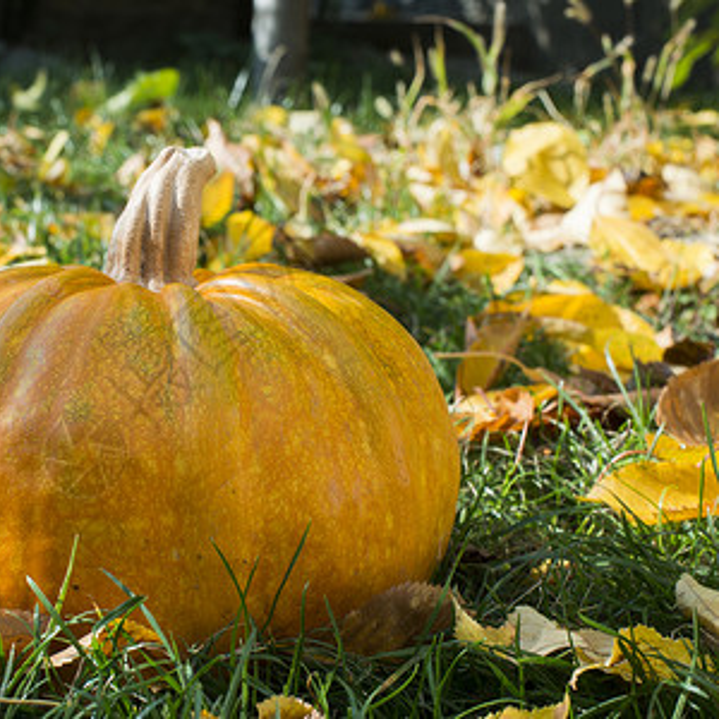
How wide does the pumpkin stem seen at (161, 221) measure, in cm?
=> about 3.5 centimeters
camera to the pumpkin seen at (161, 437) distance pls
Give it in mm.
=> about 653 millimeters
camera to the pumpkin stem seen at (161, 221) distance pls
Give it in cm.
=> about 74.1 centimeters
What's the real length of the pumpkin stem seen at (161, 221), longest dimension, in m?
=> about 0.066 meters
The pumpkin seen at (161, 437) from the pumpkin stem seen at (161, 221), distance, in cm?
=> about 12.8 centimeters
